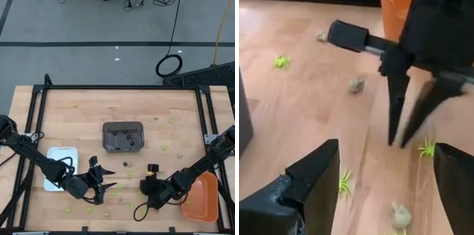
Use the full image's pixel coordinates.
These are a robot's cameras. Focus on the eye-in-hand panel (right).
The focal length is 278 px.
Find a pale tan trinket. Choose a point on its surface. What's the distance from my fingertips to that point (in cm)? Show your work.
Where the fingertips would meet: at (382, 155), depth ~ 11.0 cm
Pale tan trinket: at (401, 215), depth ~ 23.6 cm
Forward = object depth - fingertip depth = 23.6 - 11.0 = 12.6 cm
Right of the fingertips ~ 2.7 cm
Down from the fingertips ~ 7.4 cm
Straight-line distance = sqrt(forward**2 + right**2 + down**2) = sqrt(12.6**2 + 2.7**2 + 7.4**2) = 14.9 cm
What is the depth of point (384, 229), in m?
0.229
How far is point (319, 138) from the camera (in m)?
0.302
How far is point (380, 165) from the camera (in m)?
0.275
